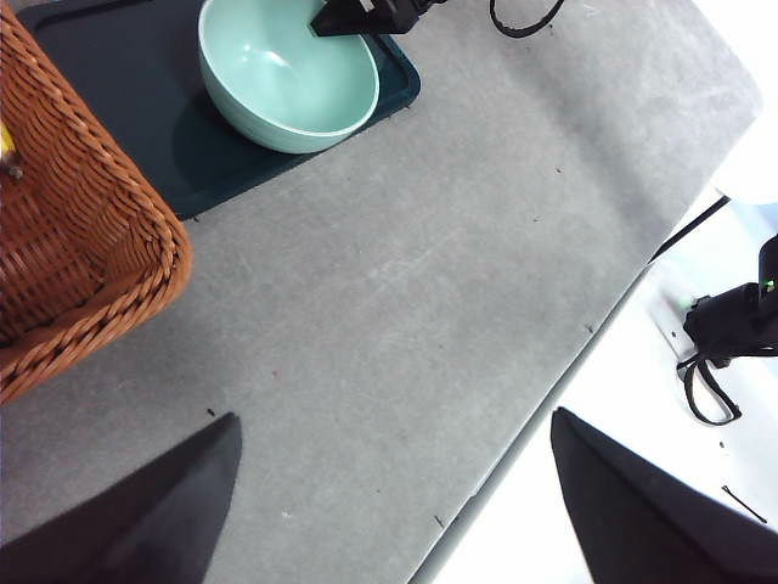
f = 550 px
[INFO] tool tip to the tray seen at x=123, y=99 along axis (m): 0.271
[INFO] the bowl seen at x=289, y=76 fingertip range (m): 0.367
[INFO] Up or down in image to aim the gripper at the tray seen at x=123, y=99: up
[INFO] the tray seen at x=123, y=99 lateral side relative to the gripper: left
